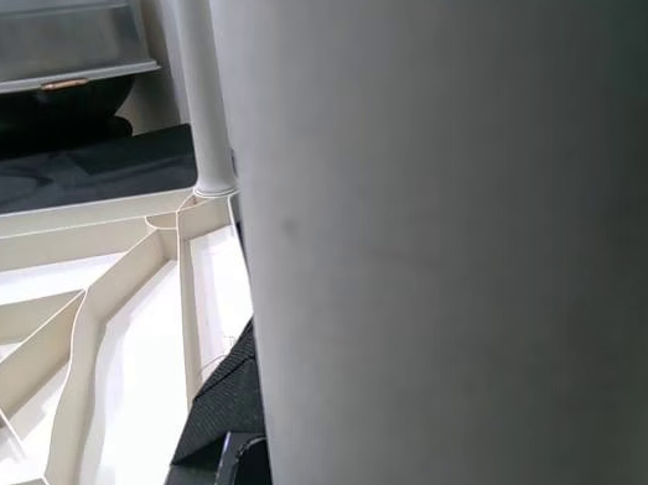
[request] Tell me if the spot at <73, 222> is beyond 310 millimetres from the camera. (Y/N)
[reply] Y
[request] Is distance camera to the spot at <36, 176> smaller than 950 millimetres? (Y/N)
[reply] Y
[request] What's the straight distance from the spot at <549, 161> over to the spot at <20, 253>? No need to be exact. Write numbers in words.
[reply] Four hundred seventy-two millimetres
